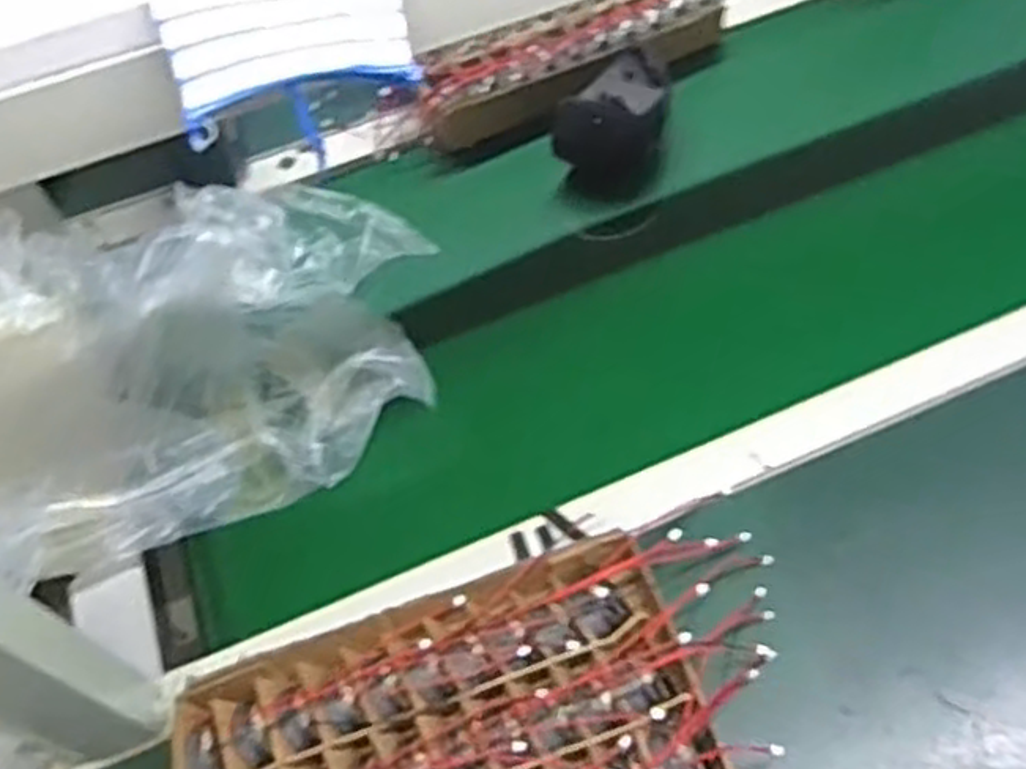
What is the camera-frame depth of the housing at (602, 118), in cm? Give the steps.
Edges: (616, 54), (616, 203)
Actual span across the view ≈ 13.3 cm
Apparent span = 203 - 54 = 149 px
Focal length ≈ 1040 px
Distance = focal length * actual span / apparent span = 1040 * 13.3 / 149 = 92.8 cm
